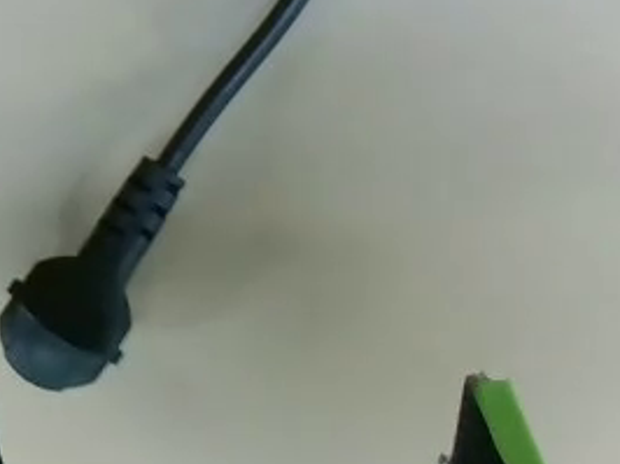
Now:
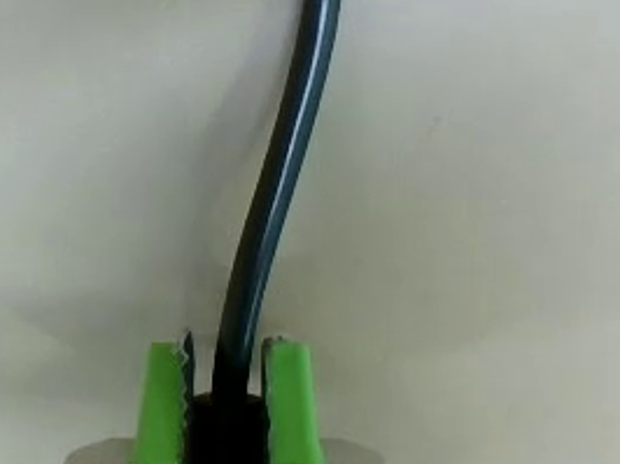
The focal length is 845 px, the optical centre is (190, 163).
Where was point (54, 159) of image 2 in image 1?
[67, 7]
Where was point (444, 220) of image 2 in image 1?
[330, 105]
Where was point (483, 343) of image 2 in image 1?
[345, 208]
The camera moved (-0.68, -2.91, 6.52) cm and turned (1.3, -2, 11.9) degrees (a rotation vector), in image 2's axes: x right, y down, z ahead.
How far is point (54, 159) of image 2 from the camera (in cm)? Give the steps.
Same point in image 1: (67, 7)
Lens distortion: small
Corrected for the turn = (67, 7) rotated by (-1.3, 2, -11.9) degrees = (70, 53)
Shift in y = 53 - 159 = -106 px
Pixels from centre = 53 - 163 = -110 px
Depth = (focal length * move down - pixels from centre * move ahead) / shift = (845 * (-2.91) - (-110) * 6.52) / (-106) = (-2458.95 - (-717.2)) / (-106) = -1741.75 / (-106) = 16.4 cm
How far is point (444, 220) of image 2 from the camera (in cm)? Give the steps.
Same point in image 1: (330, 105)
Lens distortion: too large to triangulate
Estimated depth ≈ 15.5 cm
